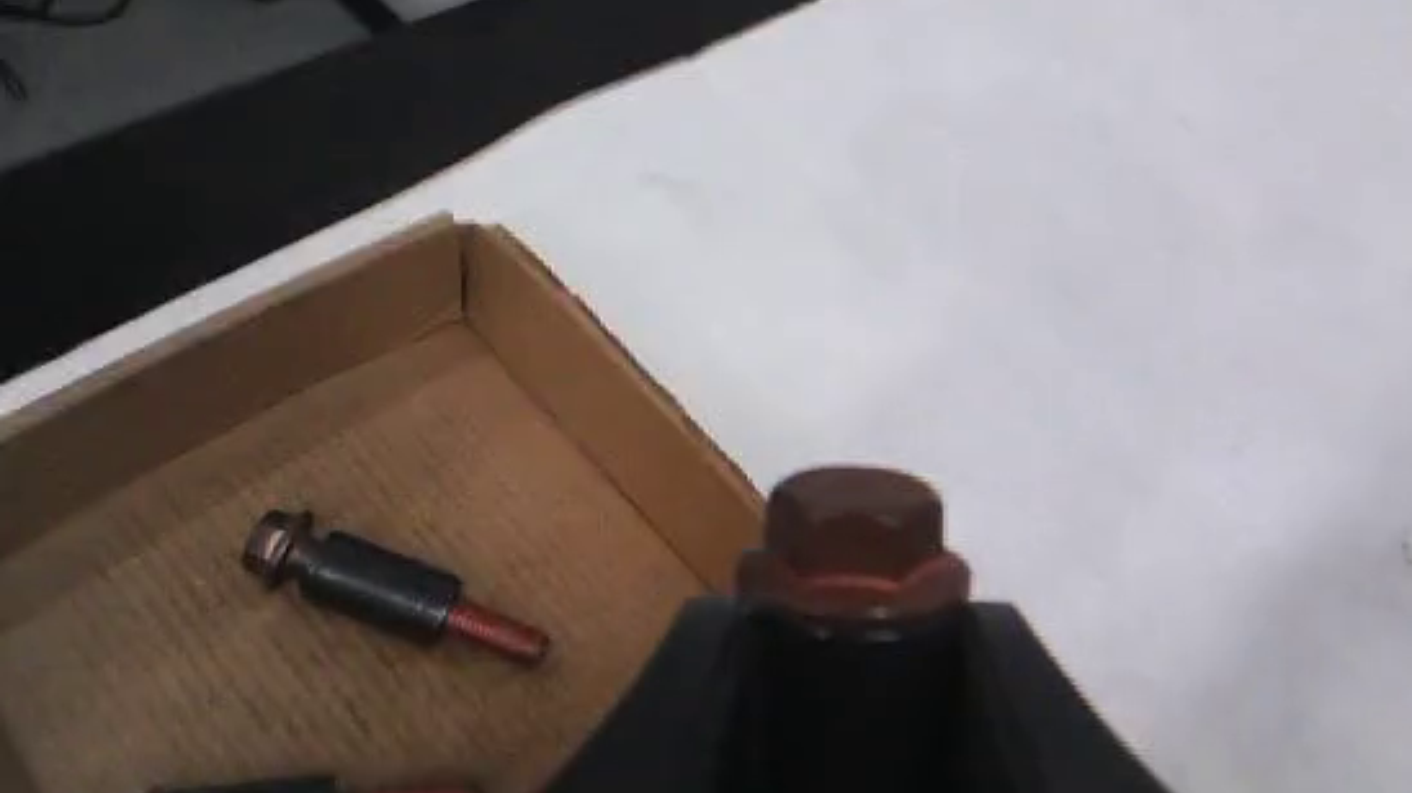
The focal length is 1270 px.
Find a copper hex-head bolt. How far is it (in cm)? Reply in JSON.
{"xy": [346, 575], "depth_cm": 29.8}
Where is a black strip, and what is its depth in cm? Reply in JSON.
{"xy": [140, 214], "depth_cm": 35.7}
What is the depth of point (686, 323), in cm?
38.6
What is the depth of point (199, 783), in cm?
27.8
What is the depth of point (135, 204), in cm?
35.8
